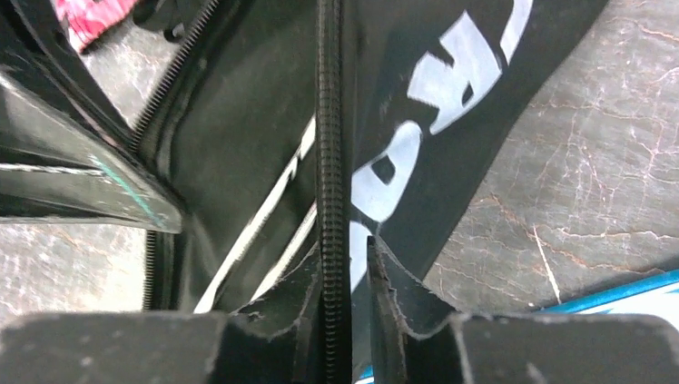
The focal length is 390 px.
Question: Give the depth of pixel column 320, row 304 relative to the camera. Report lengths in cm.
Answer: about 8.9 cm

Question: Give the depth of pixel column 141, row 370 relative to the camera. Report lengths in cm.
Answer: about 3.2 cm

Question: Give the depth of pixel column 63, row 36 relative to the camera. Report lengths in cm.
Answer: about 15.4 cm

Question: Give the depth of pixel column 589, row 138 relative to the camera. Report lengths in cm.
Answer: about 23.0 cm

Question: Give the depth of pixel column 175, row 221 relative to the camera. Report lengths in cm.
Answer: about 16.8 cm

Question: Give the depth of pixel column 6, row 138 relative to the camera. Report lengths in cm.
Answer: about 14.8 cm

